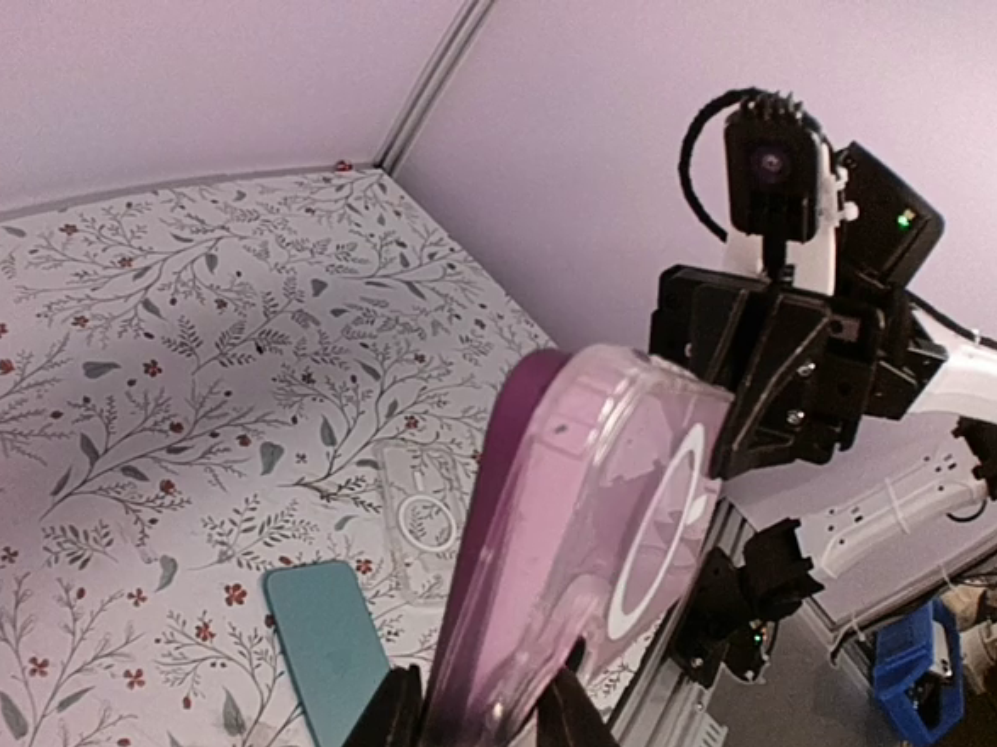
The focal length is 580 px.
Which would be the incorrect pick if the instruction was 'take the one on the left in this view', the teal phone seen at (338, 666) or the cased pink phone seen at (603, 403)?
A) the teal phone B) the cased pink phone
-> B
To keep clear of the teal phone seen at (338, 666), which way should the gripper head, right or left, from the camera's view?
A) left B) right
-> B
